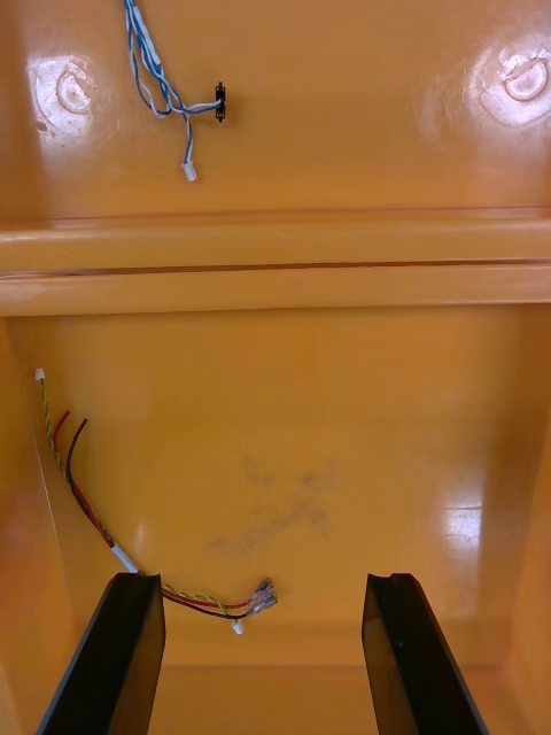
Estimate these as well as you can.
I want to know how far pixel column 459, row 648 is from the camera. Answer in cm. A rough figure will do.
31 centimeters
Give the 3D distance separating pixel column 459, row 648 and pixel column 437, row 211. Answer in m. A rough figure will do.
0.29 meters
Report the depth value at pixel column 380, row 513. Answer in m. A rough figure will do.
0.28 meters
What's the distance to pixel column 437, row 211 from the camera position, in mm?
222 millimeters
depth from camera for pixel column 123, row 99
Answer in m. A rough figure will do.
0.21 meters
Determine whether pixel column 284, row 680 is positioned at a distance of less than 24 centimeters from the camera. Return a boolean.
false
